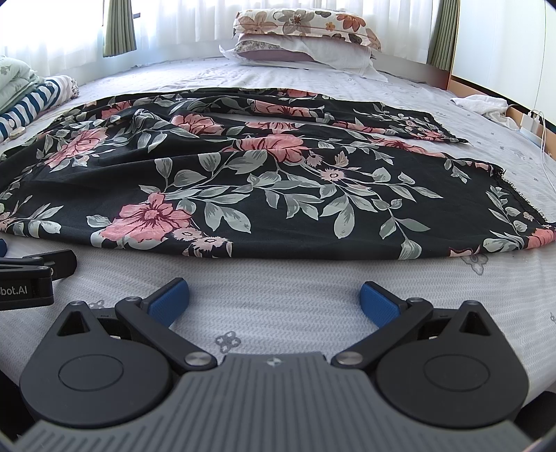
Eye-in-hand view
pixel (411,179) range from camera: 0.256 metres
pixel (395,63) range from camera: 1.366 metres
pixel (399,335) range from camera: 0.063 metres
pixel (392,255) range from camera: 0.159 metres
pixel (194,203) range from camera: 0.198 metres
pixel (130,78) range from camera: 0.962 metres
